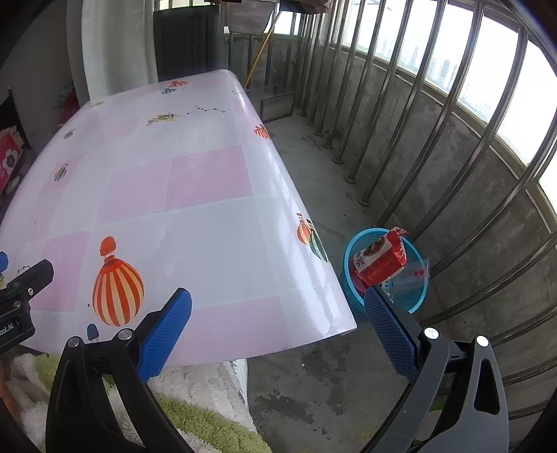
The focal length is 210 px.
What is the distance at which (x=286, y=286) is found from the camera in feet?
0.52

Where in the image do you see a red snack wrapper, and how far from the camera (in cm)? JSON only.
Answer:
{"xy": [381, 261], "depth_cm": 46.3}

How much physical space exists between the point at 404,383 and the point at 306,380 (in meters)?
0.34

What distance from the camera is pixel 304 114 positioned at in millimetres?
1394

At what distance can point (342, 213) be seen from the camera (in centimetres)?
85.6

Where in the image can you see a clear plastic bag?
[414,275]

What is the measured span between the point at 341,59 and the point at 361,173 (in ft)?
2.11

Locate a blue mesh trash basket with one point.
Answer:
[416,300]

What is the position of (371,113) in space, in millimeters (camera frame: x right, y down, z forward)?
(423, -511, 777)

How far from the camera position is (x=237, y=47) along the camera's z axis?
3.760 ft

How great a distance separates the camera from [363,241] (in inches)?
21.91

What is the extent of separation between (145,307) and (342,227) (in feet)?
2.54

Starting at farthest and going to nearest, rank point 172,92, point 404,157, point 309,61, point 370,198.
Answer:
1. point 309,61
2. point 370,198
3. point 404,157
4. point 172,92

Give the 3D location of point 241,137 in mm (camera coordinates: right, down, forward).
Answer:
(-49, -129, 279)

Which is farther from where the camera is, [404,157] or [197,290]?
[404,157]

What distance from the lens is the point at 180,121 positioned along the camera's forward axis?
0.31 metres

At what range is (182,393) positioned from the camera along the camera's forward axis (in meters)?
0.14

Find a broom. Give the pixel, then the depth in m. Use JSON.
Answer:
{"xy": [260, 52], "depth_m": 1.031}

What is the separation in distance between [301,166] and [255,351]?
98.4 cm

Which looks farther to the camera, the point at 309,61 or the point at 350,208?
the point at 309,61

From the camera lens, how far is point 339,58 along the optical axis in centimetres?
82.9
